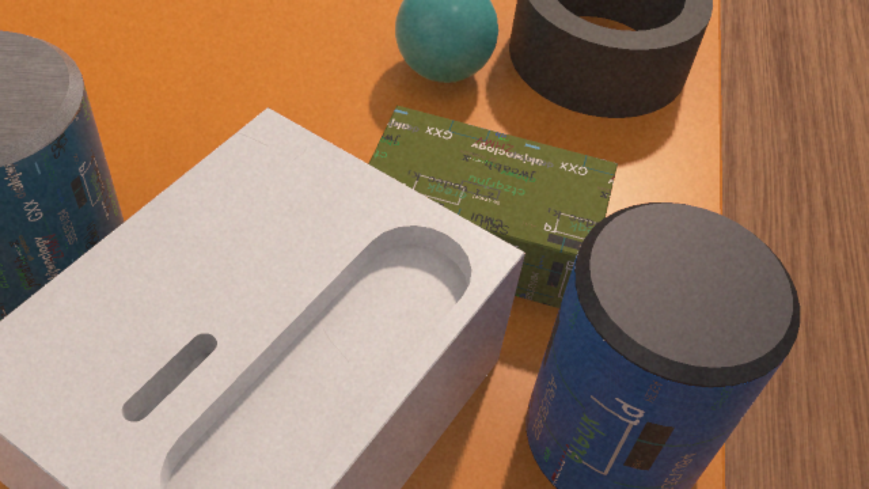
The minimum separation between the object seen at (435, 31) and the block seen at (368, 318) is 117 mm.
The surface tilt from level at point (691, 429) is 90 degrees.
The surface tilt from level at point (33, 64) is 0 degrees.
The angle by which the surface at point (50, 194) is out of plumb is 0 degrees.
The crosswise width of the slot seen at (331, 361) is 41 mm.
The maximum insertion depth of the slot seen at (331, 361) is 12 mm.
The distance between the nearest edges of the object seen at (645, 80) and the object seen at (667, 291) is 159 mm.
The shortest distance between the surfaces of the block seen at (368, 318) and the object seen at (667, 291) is 21 mm.
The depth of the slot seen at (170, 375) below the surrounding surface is 13 mm.
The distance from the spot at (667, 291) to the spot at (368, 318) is 106 mm.
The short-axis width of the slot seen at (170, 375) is 9 mm.
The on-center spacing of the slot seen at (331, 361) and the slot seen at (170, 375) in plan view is 52 mm.
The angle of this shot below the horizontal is 51 degrees.
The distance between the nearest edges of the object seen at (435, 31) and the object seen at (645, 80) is 14 mm.
